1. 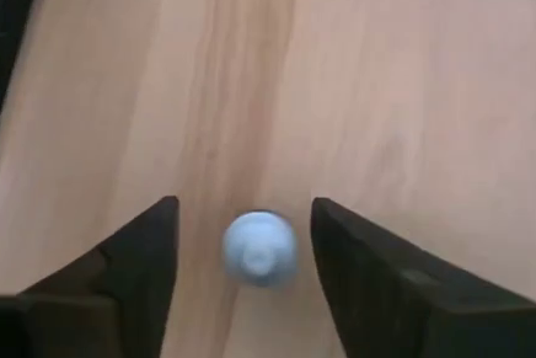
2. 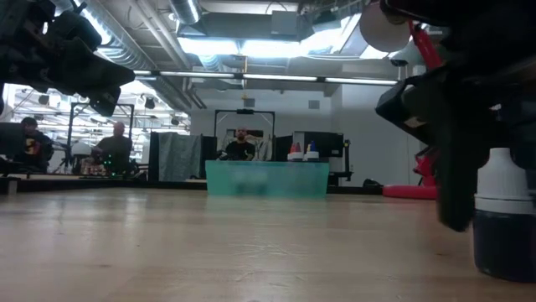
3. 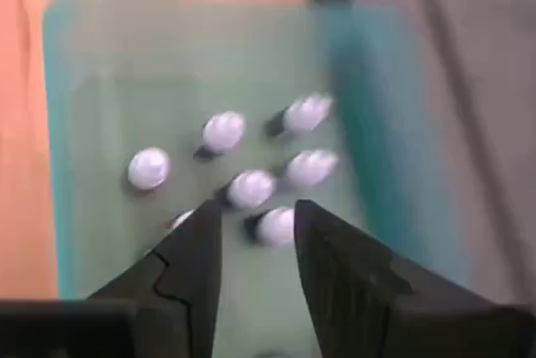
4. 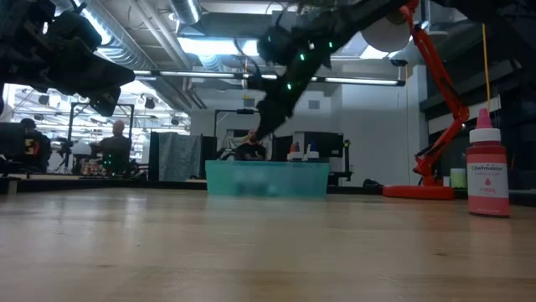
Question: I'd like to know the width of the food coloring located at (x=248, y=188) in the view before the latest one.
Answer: Approximately 1.8 cm

